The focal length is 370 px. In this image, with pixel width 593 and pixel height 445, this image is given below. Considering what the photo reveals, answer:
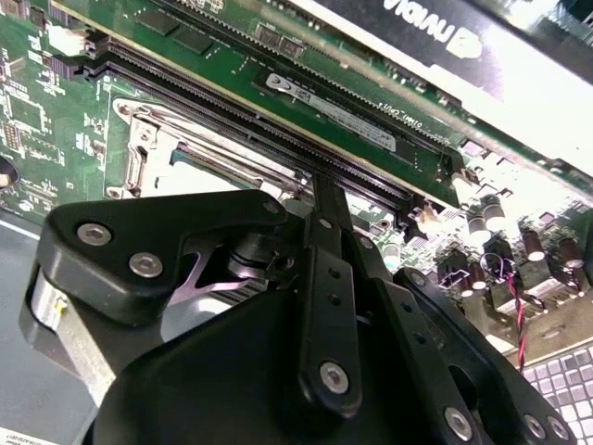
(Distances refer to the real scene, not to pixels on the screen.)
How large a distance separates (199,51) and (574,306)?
182mm

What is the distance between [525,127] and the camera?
5.9 centimetres

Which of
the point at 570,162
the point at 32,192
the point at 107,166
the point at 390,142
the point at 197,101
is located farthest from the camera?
the point at 32,192

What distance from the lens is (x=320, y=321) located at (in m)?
0.07

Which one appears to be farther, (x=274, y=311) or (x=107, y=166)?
(x=107, y=166)

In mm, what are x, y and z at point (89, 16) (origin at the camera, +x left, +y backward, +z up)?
(56, -99, 56)

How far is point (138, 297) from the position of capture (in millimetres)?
69

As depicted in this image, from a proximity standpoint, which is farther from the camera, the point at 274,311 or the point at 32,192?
the point at 32,192

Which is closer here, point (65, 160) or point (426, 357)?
point (426, 357)

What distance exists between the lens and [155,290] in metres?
0.07

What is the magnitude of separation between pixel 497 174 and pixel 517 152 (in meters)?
0.10

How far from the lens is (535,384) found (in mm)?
160

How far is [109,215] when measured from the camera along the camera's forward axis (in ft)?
0.26

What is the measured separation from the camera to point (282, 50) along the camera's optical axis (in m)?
0.13

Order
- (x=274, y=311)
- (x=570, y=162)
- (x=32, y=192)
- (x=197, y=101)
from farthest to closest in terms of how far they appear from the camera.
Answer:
1. (x=32, y=192)
2. (x=197, y=101)
3. (x=274, y=311)
4. (x=570, y=162)

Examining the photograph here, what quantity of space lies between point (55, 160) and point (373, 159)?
0.17m

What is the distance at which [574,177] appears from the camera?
0.06 meters

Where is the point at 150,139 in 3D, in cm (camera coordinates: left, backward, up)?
(6.3, -15.9, 3.5)

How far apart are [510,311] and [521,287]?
14 millimetres

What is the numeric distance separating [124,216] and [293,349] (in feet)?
0.16

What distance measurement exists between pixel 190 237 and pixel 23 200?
0.19 metres

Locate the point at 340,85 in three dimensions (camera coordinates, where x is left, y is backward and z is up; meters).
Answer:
(-0.016, -0.132, 0.048)

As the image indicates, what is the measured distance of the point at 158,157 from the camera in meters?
0.16
